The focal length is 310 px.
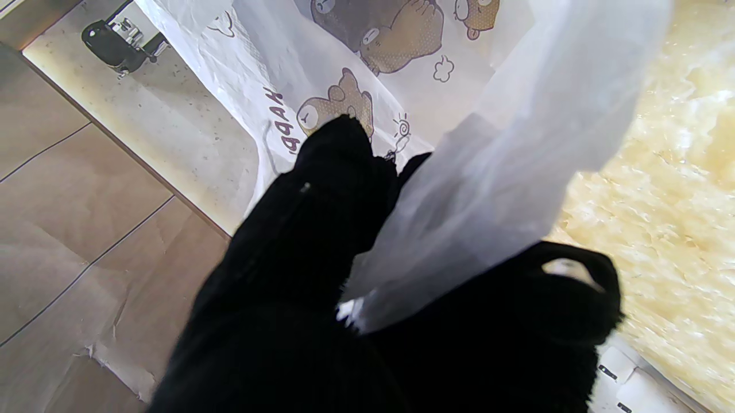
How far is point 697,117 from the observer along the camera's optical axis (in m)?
0.215

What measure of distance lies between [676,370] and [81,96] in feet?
3.650

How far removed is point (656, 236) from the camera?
1.035 ft

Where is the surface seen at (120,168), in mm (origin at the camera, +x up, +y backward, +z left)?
(73, -534, 418)

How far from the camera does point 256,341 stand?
0.161 feet

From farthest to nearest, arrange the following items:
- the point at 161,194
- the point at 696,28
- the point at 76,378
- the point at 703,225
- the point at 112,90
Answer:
the point at 112,90, the point at 161,194, the point at 76,378, the point at 703,225, the point at 696,28

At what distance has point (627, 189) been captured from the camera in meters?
0.298

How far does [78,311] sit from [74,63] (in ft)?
1.548

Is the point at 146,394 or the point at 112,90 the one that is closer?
the point at 146,394

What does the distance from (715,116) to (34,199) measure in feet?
2.706

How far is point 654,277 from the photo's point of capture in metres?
0.361

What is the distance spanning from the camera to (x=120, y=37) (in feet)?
1.982

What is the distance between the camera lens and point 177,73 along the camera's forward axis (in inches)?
24.39

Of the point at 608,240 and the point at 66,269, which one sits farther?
the point at 66,269

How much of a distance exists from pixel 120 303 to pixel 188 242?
0.401 feet

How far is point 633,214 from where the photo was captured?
1.038 ft

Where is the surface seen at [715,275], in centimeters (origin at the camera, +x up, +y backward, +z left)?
(-6.3, -30.0, -34.4)
